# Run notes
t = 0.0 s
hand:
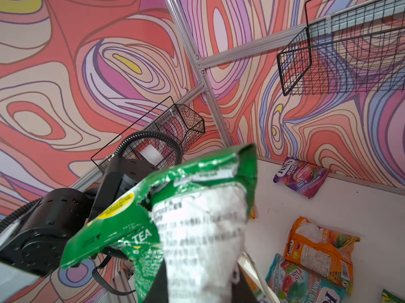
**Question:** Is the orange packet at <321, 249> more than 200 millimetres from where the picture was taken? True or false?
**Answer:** True

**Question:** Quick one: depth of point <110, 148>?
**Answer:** Approx. 584 millimetres

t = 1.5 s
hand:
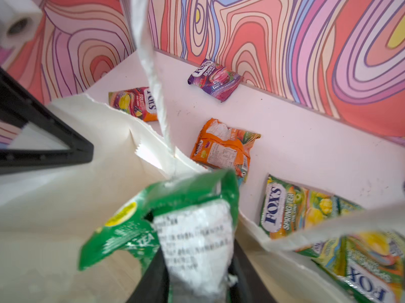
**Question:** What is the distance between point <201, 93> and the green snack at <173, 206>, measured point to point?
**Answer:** Approx. 510 millimetres

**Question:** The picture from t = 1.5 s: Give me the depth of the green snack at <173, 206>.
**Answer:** Approx. 70 millimetres

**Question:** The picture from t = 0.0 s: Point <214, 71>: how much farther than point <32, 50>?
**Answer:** Approx. 305 millimetres

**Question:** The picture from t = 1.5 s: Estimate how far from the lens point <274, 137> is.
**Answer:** Approx. 467 millimetres

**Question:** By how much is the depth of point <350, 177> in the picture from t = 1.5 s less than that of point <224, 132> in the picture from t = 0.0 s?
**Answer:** 497 millimetres

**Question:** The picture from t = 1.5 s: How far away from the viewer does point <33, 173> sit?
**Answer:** Approx. 114 millimetres

